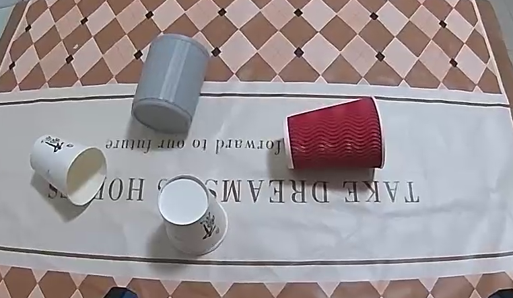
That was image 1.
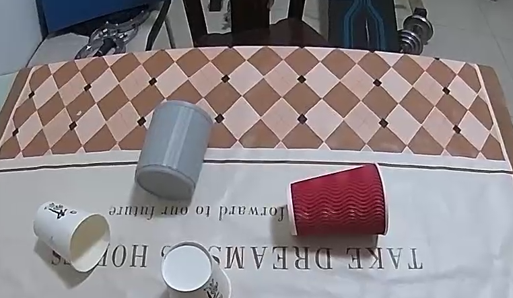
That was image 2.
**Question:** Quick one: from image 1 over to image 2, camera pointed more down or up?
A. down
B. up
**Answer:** B

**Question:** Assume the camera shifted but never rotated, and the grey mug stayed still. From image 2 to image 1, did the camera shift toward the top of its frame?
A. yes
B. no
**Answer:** B

